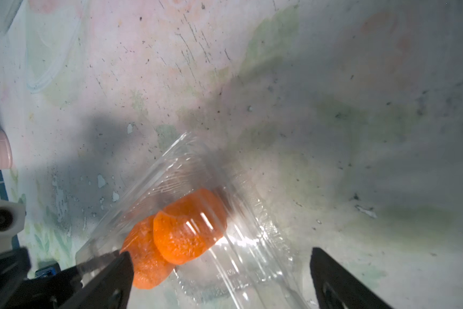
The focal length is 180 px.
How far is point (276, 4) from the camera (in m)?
0.12
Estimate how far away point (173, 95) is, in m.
0.18
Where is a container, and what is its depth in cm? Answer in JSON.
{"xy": [241, 274], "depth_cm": 16.1}
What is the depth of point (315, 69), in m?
0.12
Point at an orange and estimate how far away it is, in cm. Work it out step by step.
Position in the image: (190, 223)
Edges: (156, 246), (224, 207)
Size in pixels = √((224 - 156)² + (246 - 207)²) = 78 px
Real size ≈ 6.0 cm
Depth = focal length · real size / size in pixels = 180 · 6.0 / 78 = 13.8 cm
